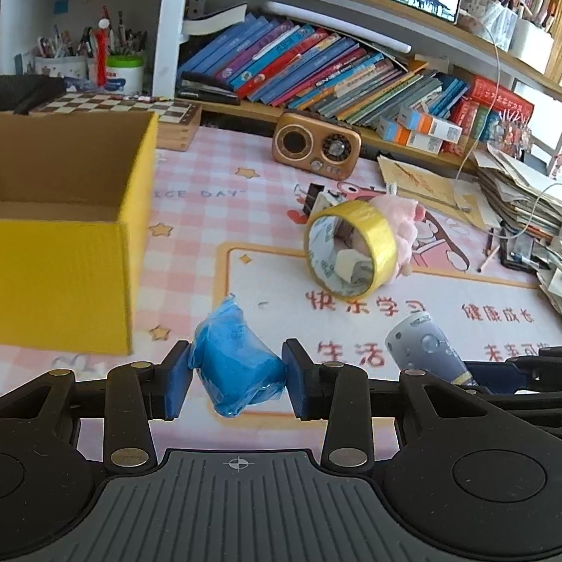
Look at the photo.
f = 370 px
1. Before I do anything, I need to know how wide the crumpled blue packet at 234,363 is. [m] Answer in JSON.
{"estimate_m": 0.027}
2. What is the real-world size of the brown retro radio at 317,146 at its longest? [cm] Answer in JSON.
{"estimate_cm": 13.6}
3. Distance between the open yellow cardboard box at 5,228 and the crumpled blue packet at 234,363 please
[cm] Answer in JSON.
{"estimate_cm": 14.7}
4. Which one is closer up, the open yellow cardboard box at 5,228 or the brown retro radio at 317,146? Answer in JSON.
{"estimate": "open yellow cardboard box"}
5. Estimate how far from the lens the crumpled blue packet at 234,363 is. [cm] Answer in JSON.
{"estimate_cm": 12.8}
